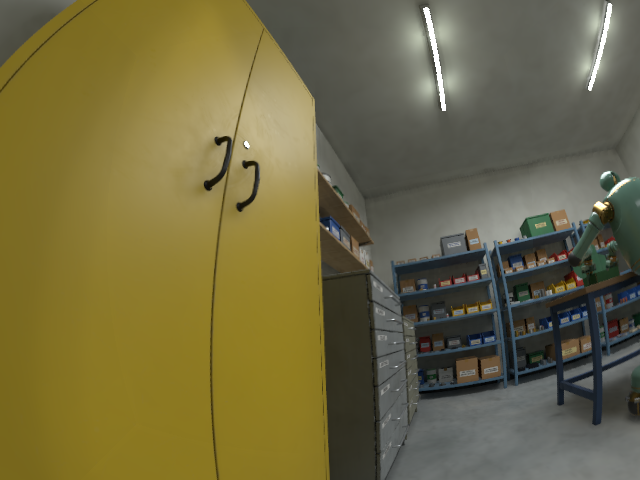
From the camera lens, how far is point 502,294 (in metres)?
2.86

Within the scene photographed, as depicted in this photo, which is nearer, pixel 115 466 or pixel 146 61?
pixel 115 466

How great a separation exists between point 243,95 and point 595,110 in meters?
4.24

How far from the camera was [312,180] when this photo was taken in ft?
3.10

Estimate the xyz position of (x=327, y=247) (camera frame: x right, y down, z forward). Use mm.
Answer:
(51, 51, 1832)

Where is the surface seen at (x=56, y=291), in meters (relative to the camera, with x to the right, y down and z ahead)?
(-0.280, 0.055, 0.188)

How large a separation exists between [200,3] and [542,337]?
4.08m

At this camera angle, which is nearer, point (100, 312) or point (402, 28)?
point (100, 312)

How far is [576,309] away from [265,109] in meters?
3.64

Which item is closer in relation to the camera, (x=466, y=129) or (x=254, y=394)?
(x=254, y=394)

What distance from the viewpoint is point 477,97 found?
223.9 cm

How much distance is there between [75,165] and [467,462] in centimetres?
174.7

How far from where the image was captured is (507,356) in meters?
2.53

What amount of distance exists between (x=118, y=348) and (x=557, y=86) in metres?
3.76

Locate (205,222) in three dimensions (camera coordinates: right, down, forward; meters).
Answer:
(-0.196, -0.030, 0.436)

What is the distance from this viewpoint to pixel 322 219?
182.6cm

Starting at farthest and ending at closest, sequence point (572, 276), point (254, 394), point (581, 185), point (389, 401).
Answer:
1. point (581, 185)
2. point (572, 276)
3. point (389, 401)
4. point (254, 394)

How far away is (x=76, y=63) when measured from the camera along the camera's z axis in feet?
0.68

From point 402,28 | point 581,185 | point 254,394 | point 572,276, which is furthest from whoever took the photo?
point 581,185

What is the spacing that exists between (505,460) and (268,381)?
4.313ft

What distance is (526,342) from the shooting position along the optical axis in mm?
2514

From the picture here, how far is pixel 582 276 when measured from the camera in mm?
1218

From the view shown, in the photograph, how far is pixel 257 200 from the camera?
60.0 cm
